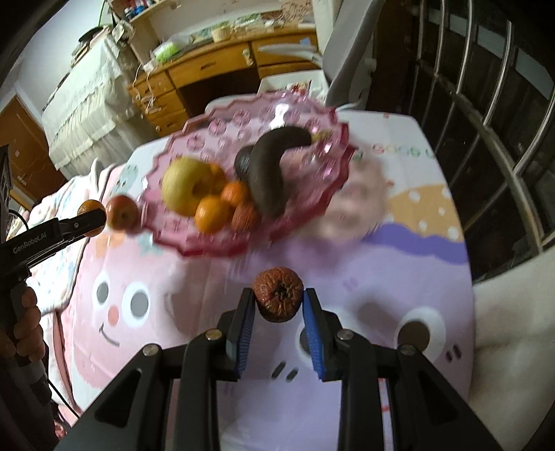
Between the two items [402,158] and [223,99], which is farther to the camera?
[223,99]

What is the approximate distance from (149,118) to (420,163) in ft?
5.00

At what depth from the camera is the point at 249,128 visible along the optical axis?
0.31 m

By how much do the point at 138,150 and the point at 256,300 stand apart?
547mm

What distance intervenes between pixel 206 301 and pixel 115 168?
0.86m

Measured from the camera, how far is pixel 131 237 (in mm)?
305

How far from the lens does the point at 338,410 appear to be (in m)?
0.16

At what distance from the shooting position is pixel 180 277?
0.832 feet

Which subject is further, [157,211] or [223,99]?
[223,99]

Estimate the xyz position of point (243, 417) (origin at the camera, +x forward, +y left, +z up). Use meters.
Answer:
(0.167, 0.038, -0.193)

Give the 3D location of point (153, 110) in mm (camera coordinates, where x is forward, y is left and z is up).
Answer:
(1010, 807, 832)

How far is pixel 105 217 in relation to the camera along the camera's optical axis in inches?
6.48

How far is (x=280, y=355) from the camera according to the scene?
0.635 ft

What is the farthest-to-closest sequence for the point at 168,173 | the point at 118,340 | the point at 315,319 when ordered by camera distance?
the point at 118,340
the point at 168,173
the point at 315,319

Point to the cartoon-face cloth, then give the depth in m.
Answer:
(399,250), 0.214 m

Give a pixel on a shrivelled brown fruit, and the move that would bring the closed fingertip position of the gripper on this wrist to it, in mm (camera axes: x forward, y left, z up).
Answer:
[278, 295], offset (-14, 1, 5)

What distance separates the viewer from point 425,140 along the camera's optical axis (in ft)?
0.90

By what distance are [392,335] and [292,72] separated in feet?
3.63

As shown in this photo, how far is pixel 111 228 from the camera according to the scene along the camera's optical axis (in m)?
0.27
